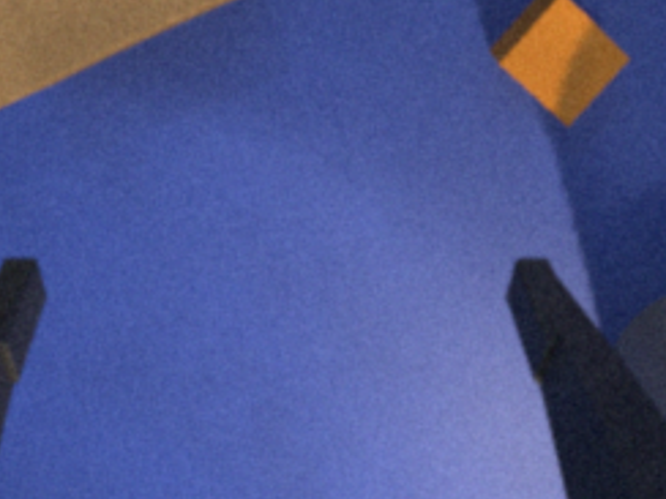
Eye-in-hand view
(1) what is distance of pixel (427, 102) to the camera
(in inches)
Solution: Somewhere near 9.4 inches.
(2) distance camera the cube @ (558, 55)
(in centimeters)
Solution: Looks like 19.9 centimeters.
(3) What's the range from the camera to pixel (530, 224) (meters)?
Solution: The camera is 0.252 meters from pixel (530, 224).
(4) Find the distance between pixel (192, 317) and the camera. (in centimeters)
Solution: That's 28.3 centimeters.
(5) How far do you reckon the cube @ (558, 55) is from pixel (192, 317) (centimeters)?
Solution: Just about 17.2 centimeters.
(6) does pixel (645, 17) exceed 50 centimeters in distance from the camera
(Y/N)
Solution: N
